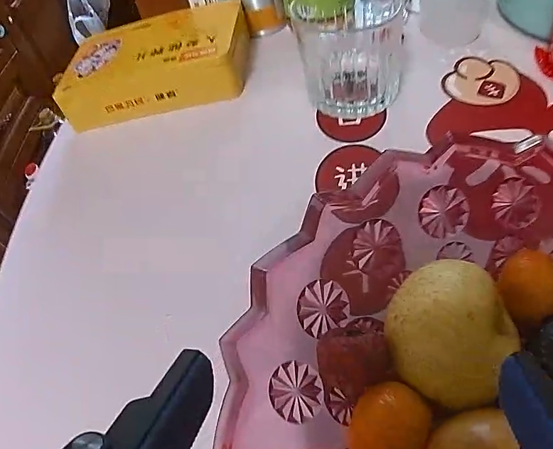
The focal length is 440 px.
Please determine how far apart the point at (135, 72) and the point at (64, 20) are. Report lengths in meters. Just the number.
1.351
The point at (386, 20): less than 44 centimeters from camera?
yes
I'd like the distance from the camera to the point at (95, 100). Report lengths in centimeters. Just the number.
37.4
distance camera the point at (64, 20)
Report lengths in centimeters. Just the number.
135.2
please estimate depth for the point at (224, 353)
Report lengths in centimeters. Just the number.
18.1
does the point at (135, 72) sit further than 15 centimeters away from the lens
yes
